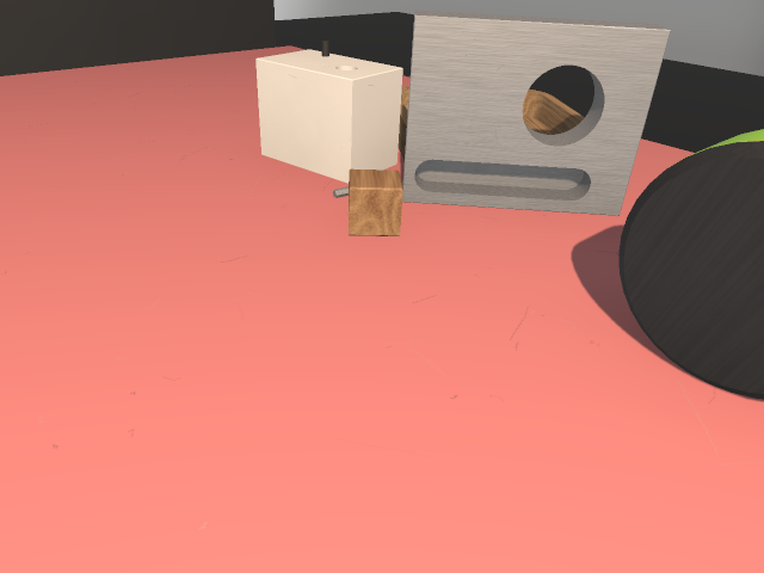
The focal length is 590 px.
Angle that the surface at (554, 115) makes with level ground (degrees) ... 90
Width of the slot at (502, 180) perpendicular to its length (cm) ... 1.9
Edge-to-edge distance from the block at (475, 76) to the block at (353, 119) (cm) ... 2.7
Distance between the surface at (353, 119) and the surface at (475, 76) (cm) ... 7.4
